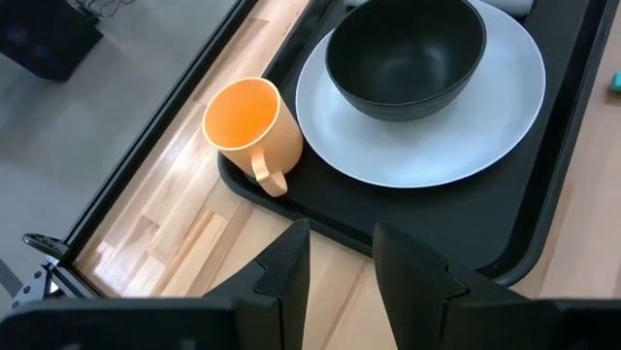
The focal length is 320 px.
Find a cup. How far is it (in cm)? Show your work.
Position in the image: (250, 129)
Edge pixels: (217, 92), (297, 162)
Apparent size = √((297 − 217)² + (162 − 92)²) = 106 px
Real size ≈ 11.3 cm
Depth = focal length × real size ÷ apparent size = 320 × 11.3 ÷ 106 = 34.1 cm
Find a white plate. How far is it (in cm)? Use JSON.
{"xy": [423, 152], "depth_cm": 33.0}
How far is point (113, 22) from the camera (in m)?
2.40
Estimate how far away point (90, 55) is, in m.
2.30
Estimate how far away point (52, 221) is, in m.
1.72
